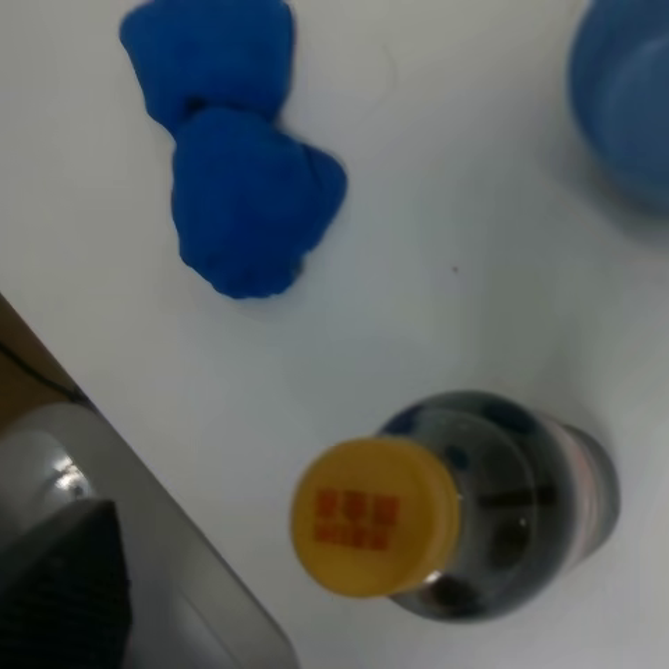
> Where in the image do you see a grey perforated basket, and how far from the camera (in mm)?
This photo doesn't show any grey perforated basket.
